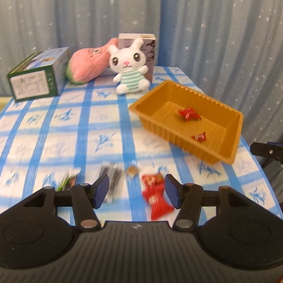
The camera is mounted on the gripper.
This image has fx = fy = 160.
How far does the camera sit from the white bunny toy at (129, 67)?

49.2 cm.

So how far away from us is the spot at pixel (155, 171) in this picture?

35.5 cm.

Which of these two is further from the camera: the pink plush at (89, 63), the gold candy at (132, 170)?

The pink plush.

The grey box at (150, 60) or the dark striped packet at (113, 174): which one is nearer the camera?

The dark striped packet.

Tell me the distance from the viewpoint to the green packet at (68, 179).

29.4 cm.

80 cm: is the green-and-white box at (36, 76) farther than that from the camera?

No.

